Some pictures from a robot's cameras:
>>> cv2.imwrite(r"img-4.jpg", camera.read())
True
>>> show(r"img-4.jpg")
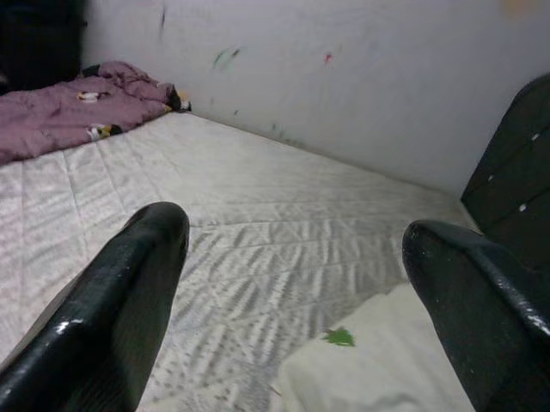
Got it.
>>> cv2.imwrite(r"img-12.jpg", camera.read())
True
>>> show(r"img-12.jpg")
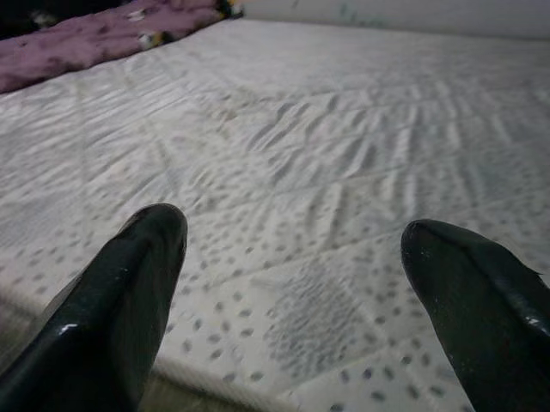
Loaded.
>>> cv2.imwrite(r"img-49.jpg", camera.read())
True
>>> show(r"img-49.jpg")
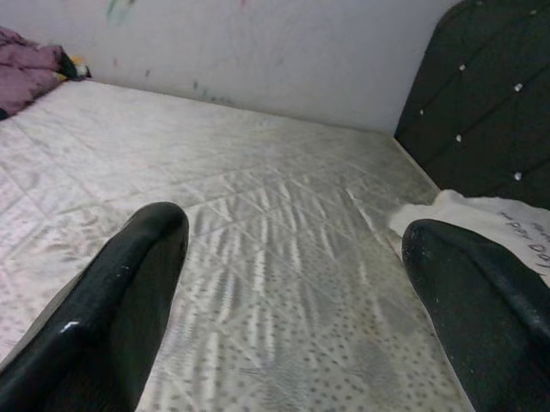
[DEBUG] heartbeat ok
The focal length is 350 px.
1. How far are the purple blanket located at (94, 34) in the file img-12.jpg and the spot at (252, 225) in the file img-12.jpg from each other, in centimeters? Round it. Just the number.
96
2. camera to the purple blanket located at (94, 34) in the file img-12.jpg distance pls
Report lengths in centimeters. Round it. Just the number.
100
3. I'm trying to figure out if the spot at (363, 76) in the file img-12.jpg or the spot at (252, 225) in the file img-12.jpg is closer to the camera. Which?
spot at (252, 225) in the file img-12.jpg
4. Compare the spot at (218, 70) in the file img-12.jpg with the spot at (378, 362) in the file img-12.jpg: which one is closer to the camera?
spot at (378, 362) in the file img-12.jpg
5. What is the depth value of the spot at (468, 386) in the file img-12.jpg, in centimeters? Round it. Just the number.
7
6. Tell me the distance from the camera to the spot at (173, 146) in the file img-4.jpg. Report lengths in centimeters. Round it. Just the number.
122
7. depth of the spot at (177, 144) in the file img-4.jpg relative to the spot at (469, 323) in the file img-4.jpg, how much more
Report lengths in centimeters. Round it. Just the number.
117
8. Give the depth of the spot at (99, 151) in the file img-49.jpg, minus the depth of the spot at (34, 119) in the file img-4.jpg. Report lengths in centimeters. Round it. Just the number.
-18
